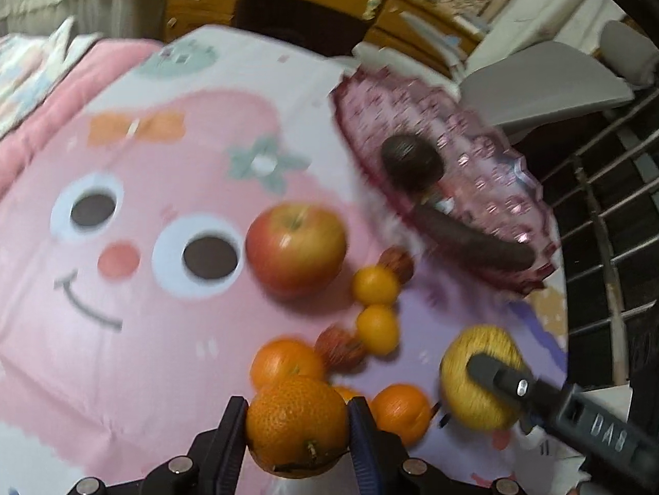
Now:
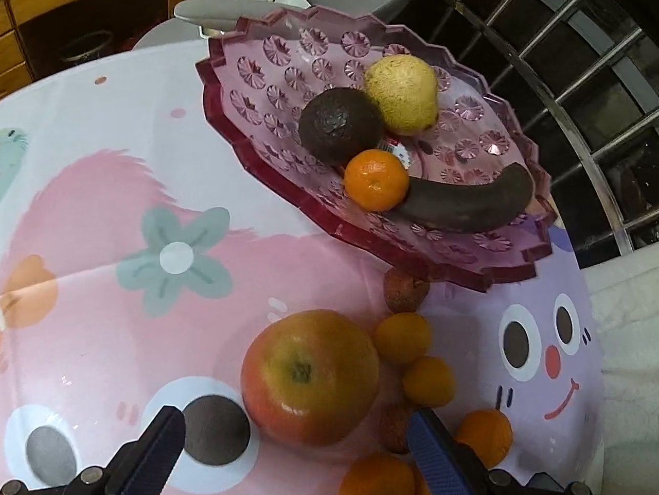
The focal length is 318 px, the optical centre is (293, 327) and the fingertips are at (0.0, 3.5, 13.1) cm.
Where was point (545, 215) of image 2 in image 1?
[533, 280]
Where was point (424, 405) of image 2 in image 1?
[366, 345]
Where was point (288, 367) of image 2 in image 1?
[291, 216]
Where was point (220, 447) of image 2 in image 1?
[206, 267]
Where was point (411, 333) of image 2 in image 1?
[383, 281]
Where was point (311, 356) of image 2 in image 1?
[307, 217]
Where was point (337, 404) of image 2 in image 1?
[307, 247]
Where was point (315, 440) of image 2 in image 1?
[276, 285]
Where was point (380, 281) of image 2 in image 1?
[380, 252]
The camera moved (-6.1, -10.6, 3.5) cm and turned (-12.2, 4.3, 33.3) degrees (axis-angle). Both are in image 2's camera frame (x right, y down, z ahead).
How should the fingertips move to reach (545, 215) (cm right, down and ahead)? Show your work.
Same point in image 1: (533, 280)
Lens distortion: too large to triangulate
Depth ≈ 17.0 cm
Right of the camera ≈ 18.8 cm
Down from the camera ≈ -8.3 cm
Offset = (right, down, depth) − fingertips = (18.8, -8.3, 17.0) − (0.0, 3.5, 13.1) = (18.8, -11.8, 3.9) cm
If I closed now, would that point be between the fingertips? no
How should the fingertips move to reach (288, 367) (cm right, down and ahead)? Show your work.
Same point in image 1: (291, 216)
Lens distortion: small
Corrected for the turn = (291, 216) rotated by (12.2, -4.3, -33.3) degrees = (179, 164)
Parallax in y = 164 − 367 = -203 px
Pixels from centre = 164 − 327 = -163 px
Depth = (focal length × move down − pixels from centre × move ahead) ÷ parallax = (318 × (-10.6) − (-163) × 3.5) ÷ (-203) = (-3370.8 − (-570.5)) ÷ (-203) = -2800.3 ÷ (-203) = 13.8 cm
Right of the camera = (x − centre x) × depth ÷ focal length = (288 − 293) × 13.8 ÷ 318 = -0.2 cm
Down from the camera = (y − centre y) × depth ÷ focal length = (367 − 327) × 13.8 ÷ 318 = 1.7 cm
Offset = (right, down, depth) − fingertips = (-0.2, 1.7, 13.8) − (0.0, 3.5, 13.1) = (-0.2, -1.8, 0.7) cm
If I closed now, would that point be between the fingertips? maybe
